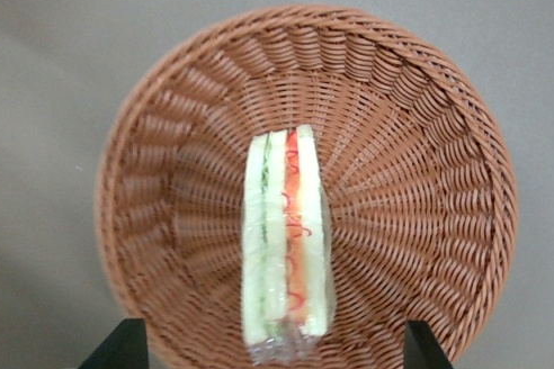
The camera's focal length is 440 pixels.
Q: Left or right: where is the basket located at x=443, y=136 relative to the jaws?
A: Going by the photo, right.
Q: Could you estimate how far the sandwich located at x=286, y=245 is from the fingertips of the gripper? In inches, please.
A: Estimated at 3.7 inches.
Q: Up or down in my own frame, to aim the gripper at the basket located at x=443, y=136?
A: It's up.
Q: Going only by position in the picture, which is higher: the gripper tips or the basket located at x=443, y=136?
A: In the picture, the basket located at x=443, y=136 appears higher than the gripper tips.
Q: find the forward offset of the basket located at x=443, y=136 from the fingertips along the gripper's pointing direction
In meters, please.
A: About 0.166 meters, forward only.
